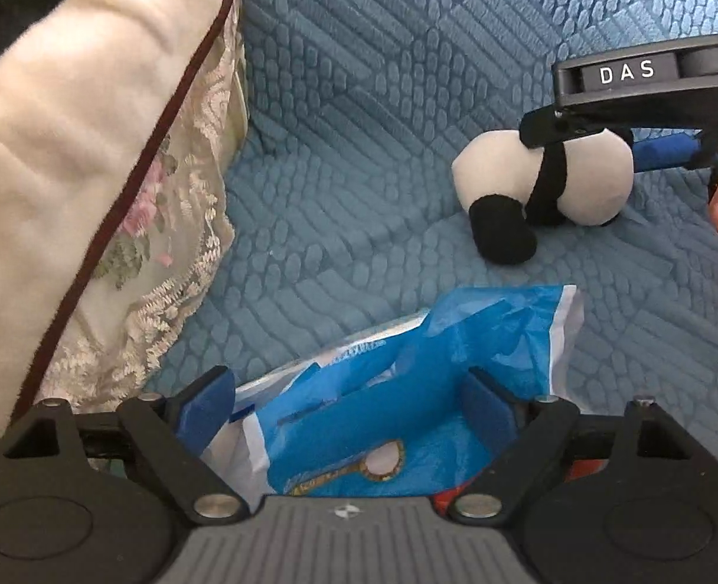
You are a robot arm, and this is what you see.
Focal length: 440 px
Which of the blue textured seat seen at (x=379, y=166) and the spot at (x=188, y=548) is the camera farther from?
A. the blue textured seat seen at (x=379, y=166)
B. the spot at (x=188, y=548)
A
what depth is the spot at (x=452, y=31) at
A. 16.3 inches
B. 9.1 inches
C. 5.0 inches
B
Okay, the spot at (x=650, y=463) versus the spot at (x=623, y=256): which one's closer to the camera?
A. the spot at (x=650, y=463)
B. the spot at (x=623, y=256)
A
